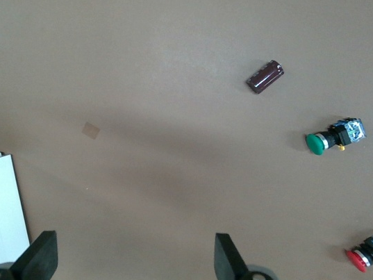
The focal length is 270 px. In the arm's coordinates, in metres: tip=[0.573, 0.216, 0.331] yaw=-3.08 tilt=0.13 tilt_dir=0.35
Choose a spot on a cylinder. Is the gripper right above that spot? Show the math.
Cylinder: pixel (266, 77)
Where the gripper would land: (170, 145)
Offset right in the image ≈ 0.155 m
Offset up in the image ≈ 0.117 m
Image right, in the arm's axes = (cos(yaw), sin(yaw)) = (cos(-3.08), sin(-3.08)) = (-0.998, -0.062)
Image up, in the arm's axes = (-sin(yaw), cos(yaw)) = (0.062, -0.998)
Move = offset right × image right + offset up × image up = 0.155 × (-0.998, -0.062) + 0.117 × (0.062, -0.998) = (-0.147, -0.126) m
Goal = tip + move = (0.573, 0.216) + (-0.147, -0.126) = (0.426, 0.090) m
Distance to move = √((-0.147)² + (-0.126)²) = 0.194 m
Lined up (within 0.02 m)? 0.194 ≥ 0.02, so no
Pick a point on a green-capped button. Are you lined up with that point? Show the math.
Green-capped button: pixel (333, 136)
Where the gripper would land: (170, 145)
Offset right in the image ≈ 0.268 m
Offset up in the image ≈ 0.022 m
Image right, in the arm's axes = (cos(yaw), sin(yaw)) = (cos(-3.08), sin(-3.08)) = (-0.998, -0.062)
Image up, in the arm's axes = (-sin(yaw), cos(yaw)) = (0.062, -0.998)
Move = offset right × image right + offset up × image up = 0.268 × (-0.998, -0.062) + 0.022 × (0.062, -0.998) = (-0.266, -0.039) m
Goal = tip + move = (0.573, 0.216) + (-0.266, -0.039) = (0.307, 0.177) m
Distance to move = √((-0.266)² + (-0.039)²) = 0.269 m
Lined up (within 0.02 m)? 0.269 ≥ 0.02, so no
